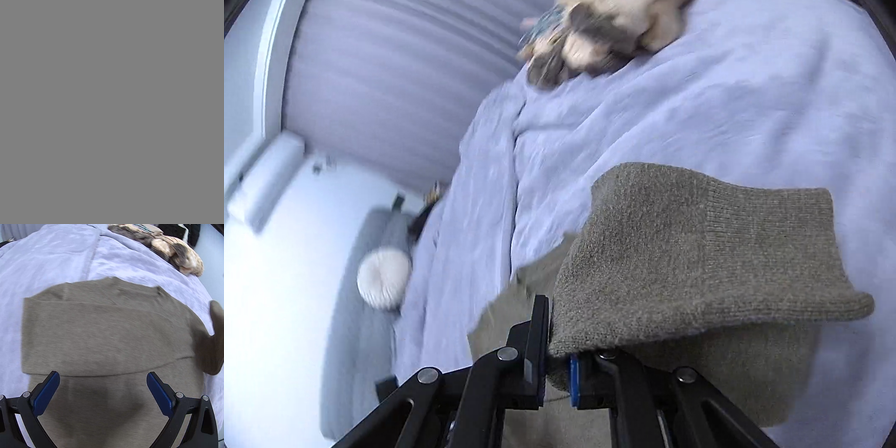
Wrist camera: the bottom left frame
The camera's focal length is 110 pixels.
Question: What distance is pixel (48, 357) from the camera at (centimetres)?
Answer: 14.9 cm

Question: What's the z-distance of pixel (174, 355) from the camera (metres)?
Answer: 0.209 m

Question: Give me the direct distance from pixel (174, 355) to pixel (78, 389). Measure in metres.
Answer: 0.208 m

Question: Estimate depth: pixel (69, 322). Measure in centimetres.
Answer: 18.0 cm

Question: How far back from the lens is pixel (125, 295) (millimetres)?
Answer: 230 mm

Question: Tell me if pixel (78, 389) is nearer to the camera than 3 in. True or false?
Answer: false

